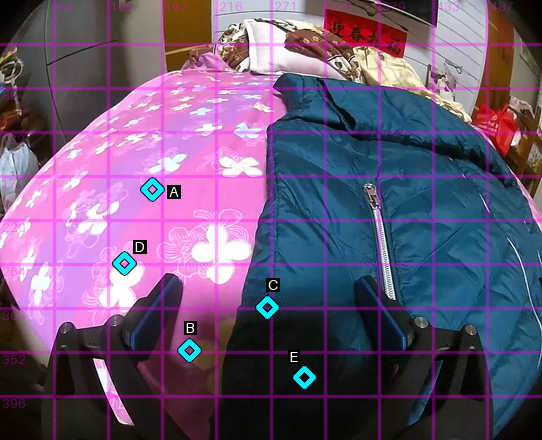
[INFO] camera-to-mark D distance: 12 centimetres
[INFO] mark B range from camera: 9 centimetres
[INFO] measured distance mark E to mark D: 13 centimetres
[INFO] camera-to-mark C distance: 9 centimetres
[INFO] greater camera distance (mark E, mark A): Mark A
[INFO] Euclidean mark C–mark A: 15 centimetres
